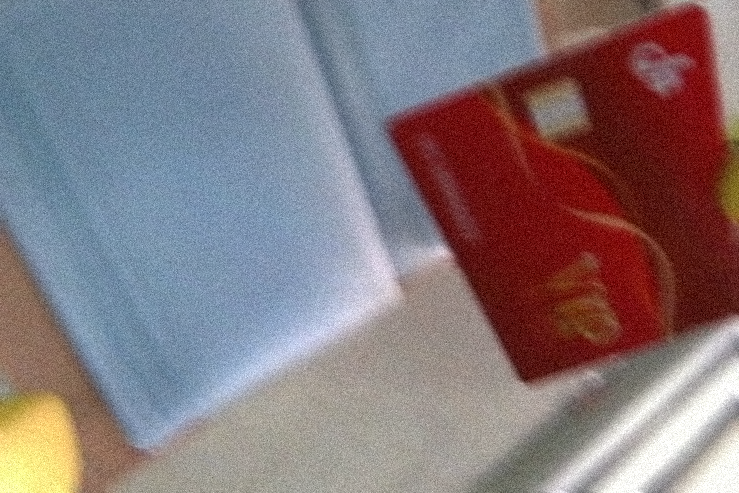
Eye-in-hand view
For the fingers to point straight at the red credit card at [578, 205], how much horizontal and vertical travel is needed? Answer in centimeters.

right: 2.7 centimetres and up: 0.6 centimetres

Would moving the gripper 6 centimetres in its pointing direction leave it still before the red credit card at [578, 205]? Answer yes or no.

no

